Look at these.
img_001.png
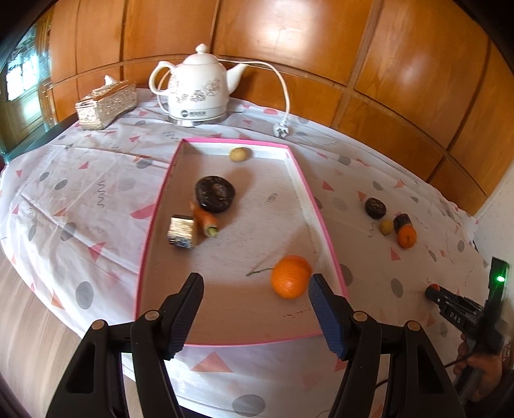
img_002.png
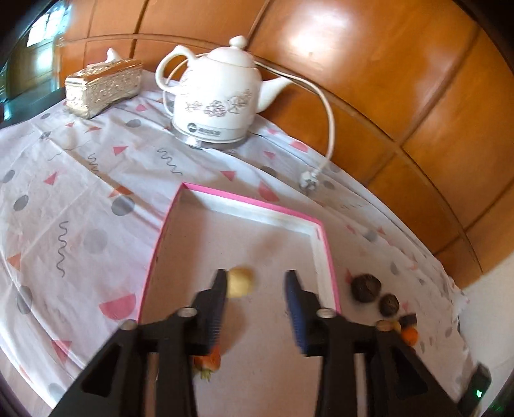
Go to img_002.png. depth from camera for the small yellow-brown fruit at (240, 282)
Approx. 7.3 inches
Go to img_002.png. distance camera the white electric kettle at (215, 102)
Approx. 9.8 inches
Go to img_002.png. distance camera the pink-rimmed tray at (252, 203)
Approx. 9.2 inches
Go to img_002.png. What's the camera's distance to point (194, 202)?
Approx. 8.8 inches
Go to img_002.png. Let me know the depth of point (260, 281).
Approx. 8.0 inches
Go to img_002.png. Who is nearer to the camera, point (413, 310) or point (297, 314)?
Point (297, 314)
